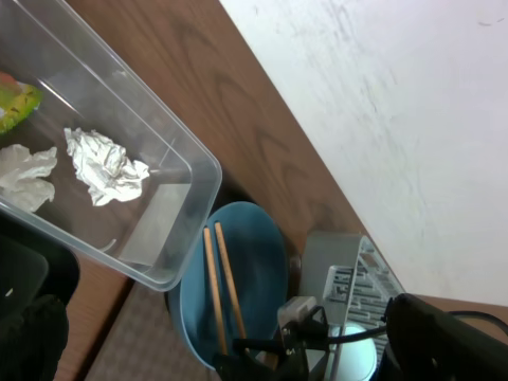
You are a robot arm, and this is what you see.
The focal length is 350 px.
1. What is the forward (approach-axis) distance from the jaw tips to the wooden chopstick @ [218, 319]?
24.2 cm
